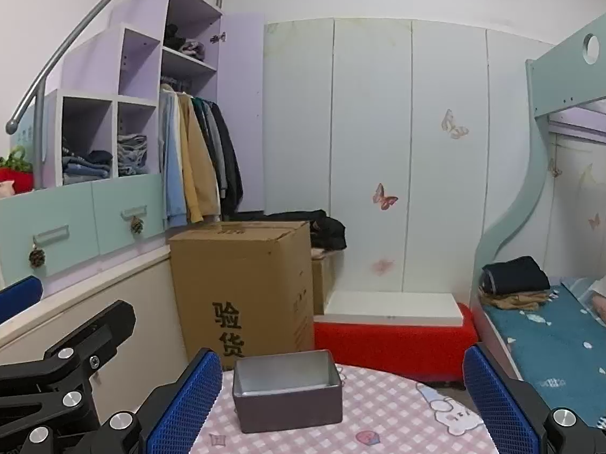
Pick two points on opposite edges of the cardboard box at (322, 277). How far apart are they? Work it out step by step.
Physical size ≈ 28.5 cm
Opposite edges: (316, 314), (327, 253)
Apparent size = √((327 - 316)² + (314 - 253)²) = 62 px
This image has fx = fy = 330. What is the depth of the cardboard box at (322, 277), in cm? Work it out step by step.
Depth = focal length × physical size / apparent size = 330 × 28.5 / 62 = 151.7 cm
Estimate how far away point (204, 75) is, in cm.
146.1
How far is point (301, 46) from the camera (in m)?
1.455
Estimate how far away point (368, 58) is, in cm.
143.3
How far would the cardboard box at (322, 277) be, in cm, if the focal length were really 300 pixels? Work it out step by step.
Depth = focal length × physical size / apparent size = 300 × 28.5 / 62 = 137.9 cm
